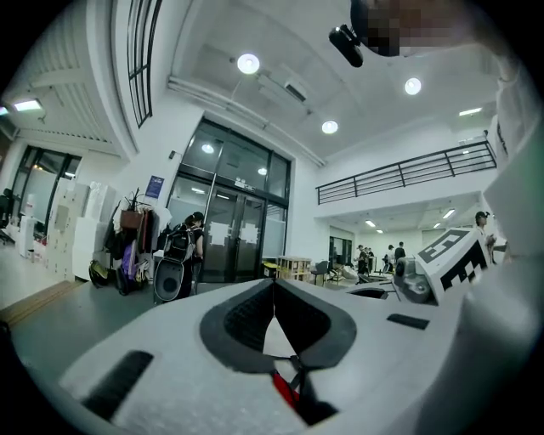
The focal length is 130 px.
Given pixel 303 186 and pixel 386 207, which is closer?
pixel 386 207

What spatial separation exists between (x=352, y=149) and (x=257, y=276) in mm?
5667

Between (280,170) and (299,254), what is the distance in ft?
10.252

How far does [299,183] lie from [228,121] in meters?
3.152

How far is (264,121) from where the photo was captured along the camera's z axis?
3.443 metres

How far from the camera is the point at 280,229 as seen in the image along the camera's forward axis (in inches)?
166.89

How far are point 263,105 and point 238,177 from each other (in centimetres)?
251.9

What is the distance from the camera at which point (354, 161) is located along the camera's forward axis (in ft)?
13.139

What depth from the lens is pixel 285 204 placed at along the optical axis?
14.524 ft

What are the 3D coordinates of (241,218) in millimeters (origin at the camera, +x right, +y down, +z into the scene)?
(-800, 70, 3467)

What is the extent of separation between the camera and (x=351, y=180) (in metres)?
3.981

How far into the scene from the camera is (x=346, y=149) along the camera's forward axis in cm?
441.5

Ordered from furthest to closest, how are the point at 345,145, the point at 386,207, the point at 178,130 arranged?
the point at 345,145 → the point at 386,207 → the point at 178,130

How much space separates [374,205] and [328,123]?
9.489 ft

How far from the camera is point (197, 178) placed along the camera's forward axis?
9.504 ft

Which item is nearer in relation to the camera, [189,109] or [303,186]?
[189,109]

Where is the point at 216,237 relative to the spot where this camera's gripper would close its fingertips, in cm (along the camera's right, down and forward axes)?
(-134.9, 46.9, 288.2)

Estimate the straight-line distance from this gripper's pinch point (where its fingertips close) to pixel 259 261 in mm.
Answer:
3671

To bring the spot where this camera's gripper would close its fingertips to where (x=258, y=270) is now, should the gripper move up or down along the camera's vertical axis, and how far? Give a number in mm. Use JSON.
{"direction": "down", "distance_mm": 1502}

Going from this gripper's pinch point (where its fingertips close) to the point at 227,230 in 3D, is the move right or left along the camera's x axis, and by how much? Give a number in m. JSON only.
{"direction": "left", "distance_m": 1.126}

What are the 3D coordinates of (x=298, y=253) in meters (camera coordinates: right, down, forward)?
(0.921, 1.246, 4.127)

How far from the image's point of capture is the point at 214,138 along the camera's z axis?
3.276 meters

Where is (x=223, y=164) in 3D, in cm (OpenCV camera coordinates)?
(-133.4, -147.4, 338.4)

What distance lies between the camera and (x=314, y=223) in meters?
4.792

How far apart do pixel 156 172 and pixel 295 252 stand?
13.995 ft

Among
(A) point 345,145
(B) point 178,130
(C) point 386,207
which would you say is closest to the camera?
(B) point 178,130
